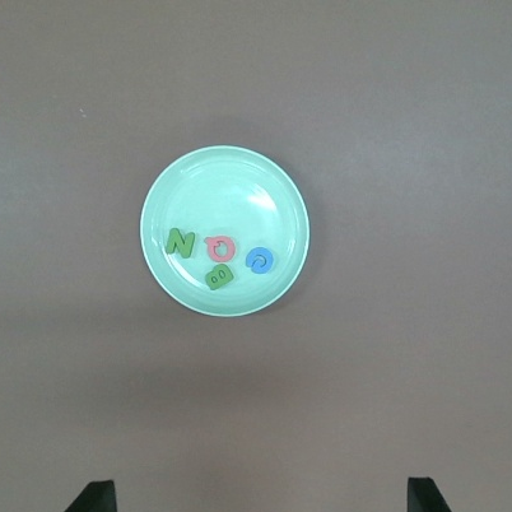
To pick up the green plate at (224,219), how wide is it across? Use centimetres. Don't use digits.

twenty centimetres

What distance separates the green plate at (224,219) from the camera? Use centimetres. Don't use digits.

sixty centimetres

